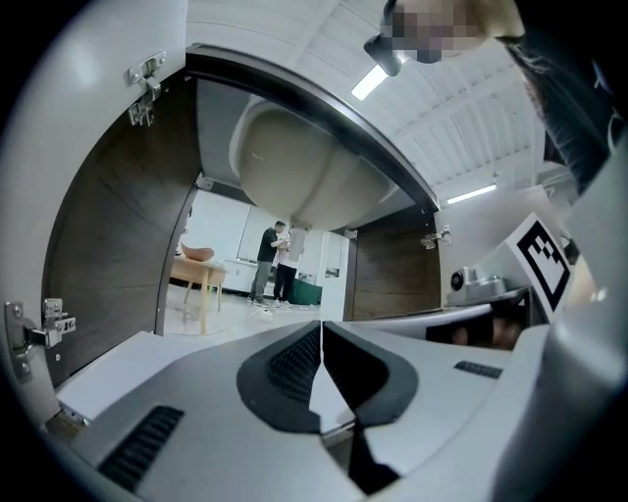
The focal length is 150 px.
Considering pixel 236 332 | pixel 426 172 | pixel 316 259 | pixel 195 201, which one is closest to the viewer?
pixel 236 332

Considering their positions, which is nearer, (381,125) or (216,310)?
(216,310)

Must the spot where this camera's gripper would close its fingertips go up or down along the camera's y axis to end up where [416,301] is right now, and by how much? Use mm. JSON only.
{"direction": "down", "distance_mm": 114}

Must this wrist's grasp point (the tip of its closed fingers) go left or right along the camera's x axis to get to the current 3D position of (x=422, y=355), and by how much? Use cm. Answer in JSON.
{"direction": "right", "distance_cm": 4.4}

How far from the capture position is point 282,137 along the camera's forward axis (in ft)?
0.864

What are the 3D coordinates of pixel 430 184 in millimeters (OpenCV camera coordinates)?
(2579, -1497, 2685)

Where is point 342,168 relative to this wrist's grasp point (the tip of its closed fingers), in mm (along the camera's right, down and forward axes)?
(55, -243, 200)

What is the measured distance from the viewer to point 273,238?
8.482ft

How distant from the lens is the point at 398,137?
182.6cm

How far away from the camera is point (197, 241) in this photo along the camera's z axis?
2.982 m

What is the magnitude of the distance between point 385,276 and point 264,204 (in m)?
0.513

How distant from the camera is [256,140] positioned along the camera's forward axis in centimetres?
27.2

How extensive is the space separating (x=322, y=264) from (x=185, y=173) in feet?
14.811

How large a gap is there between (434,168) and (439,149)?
1.548 feet

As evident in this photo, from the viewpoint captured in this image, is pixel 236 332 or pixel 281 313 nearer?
pixel 236 332

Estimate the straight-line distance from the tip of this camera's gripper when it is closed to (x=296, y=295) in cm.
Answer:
337.3

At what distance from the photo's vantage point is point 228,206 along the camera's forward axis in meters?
3.494

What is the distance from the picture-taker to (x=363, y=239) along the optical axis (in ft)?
2.320

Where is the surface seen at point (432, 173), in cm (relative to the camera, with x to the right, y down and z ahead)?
(239.6, -161.0, 237.5)

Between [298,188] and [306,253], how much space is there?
420.8 centimetres

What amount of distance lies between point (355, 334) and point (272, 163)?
35.3 cm

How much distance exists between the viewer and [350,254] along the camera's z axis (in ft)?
2.541

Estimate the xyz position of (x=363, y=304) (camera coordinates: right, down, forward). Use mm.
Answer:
(215, 239, 627)

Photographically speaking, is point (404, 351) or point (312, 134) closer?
point (404, 351)

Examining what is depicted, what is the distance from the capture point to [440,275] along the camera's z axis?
1.218 feet

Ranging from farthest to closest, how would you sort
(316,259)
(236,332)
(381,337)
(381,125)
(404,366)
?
(316,259) → (381,125) → (236,332) → (381,337) → (404,366)

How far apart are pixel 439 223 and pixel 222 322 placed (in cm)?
157.5
